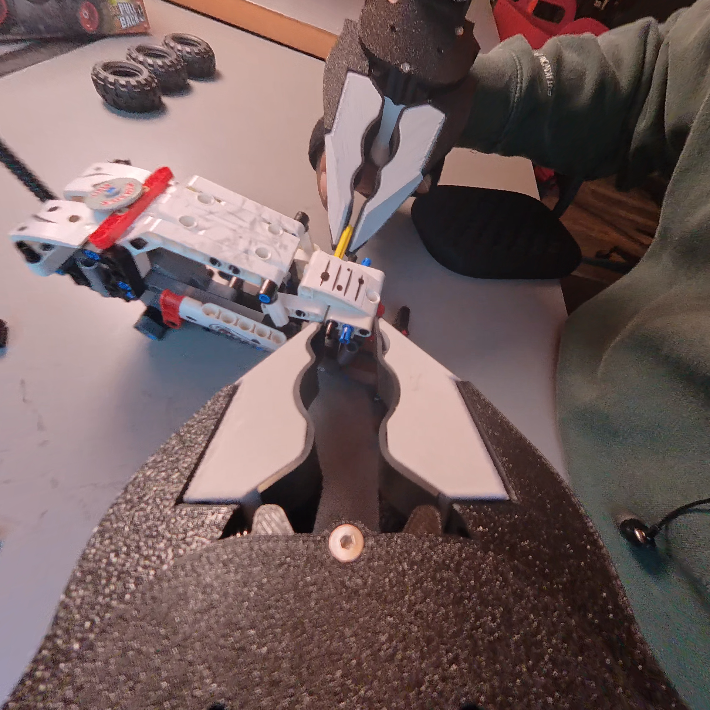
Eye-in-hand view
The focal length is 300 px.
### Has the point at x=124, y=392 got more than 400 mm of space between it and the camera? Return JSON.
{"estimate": false}

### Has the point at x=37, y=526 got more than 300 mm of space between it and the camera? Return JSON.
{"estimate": false}

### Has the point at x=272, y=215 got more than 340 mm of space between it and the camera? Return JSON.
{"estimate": false}

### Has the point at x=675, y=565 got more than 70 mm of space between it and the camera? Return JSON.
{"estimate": true}

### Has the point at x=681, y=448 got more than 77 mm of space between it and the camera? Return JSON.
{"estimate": true}

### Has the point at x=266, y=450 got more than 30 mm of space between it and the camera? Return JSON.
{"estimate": true}

